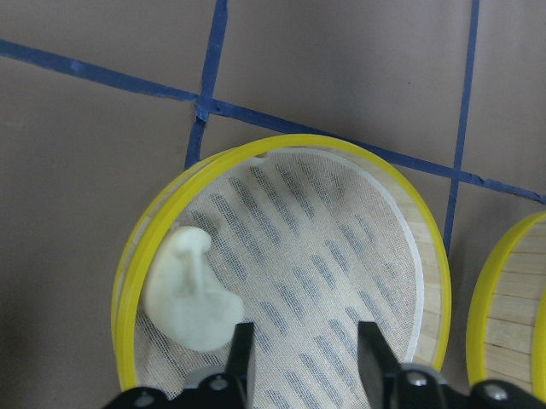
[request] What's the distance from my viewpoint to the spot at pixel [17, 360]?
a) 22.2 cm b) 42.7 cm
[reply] a)
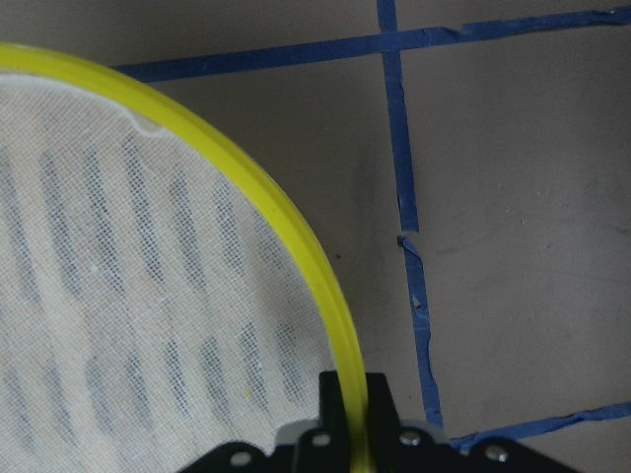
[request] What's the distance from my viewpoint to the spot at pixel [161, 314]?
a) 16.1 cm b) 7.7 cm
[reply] a)
